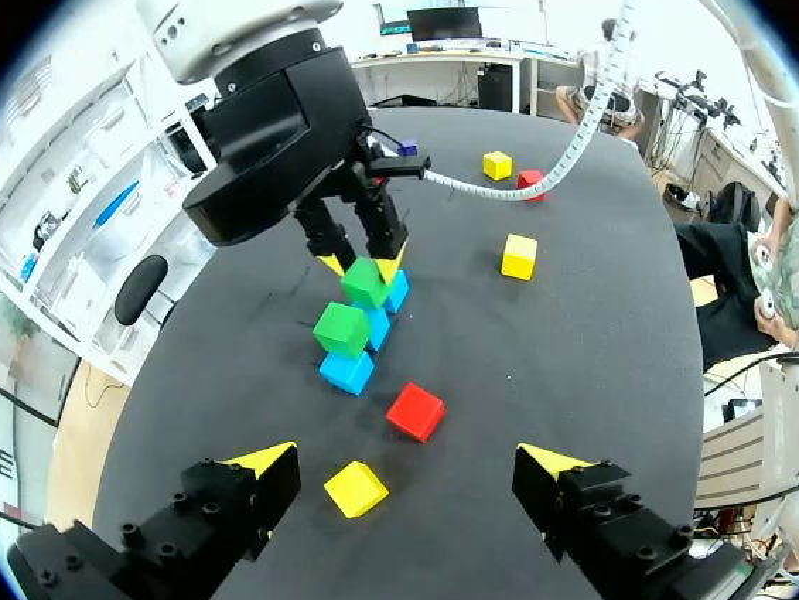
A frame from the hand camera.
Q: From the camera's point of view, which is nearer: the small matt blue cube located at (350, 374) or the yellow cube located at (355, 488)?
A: the yellow cube
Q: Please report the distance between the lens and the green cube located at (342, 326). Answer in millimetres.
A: 215 mm
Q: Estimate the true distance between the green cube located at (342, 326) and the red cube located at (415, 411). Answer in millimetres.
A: 80 mm
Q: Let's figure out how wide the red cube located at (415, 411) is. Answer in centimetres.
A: 3.3 cm
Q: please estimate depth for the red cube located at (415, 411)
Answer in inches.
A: 8.1 in
